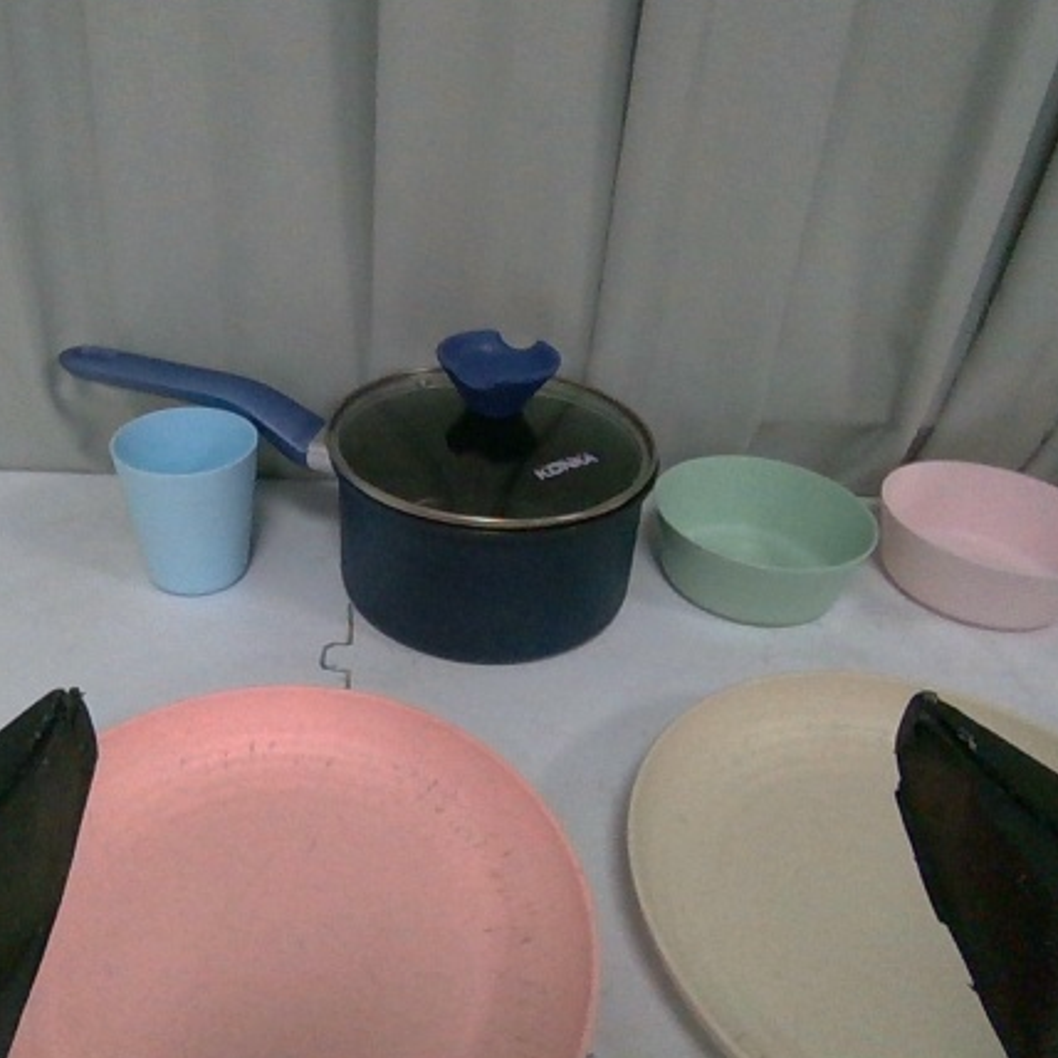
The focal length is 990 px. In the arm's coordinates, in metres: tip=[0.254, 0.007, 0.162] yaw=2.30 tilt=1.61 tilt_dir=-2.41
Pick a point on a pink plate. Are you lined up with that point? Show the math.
Pink plate: at (317, 883)
Spot straight below the gripper: below the image
Offset right in the image ≈ -0.026 m
Offset up in the image ≈ 0.190 m
Image right, in the arm's axes = (cos(yaw), sin(yaw)) = (cos(2.30), sin(2.30)) = (-0.666, 0.746)
Image up, in the arm's axes = (-sin(yaw), cos(yaw)) = (-0.746, -0.666)
Move = offset right · image right + offset up · image up = -0.026 · (-0.666, 0.746) + 0.190 · (-0.746, -0.666) = (-0.124, -0.146) m
Target = tip + move = (0.254, 0.007) + (-0.124, -0.146) = (0.130, -0.139) m
Distance to move = √((-0.124)² + (-0.146)²) = 0.192 m
Lined up (within 0.02 m)? 0.192 ≥ 0.02, so no
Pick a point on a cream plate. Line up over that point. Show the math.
Cream plate: at (799, 940)
Spot straight below the gripper: below the image
Offset right in the image ≈ 0.155 m
Offset up in the image ≈ 0.165 m
Image right, in the arm's axes = (cos(yaw), sin(yaw)) = (cos(2.30), sin(2.30)) = (-0.666, 0.746)
Image up, in the arm's axes = (-sin(yaw), cos(yaw)) = (-0.746, -0.666)
Move = offset right · image right + offset up · image up = 0.155 · (-0.666, 0.746) + 0.165 · (-0.746, -0.666) = (-0.226, 0.006) m
Target = tip + move = (0.254, 0.007) + (-0.226, 0.006) = (0.028, 0.013) m
Distance to move = √((-0.226)² + 0.006²) = 0.226 m
Already lined up (within 0.02 m)? 0.226 ≥ 0.02, so no
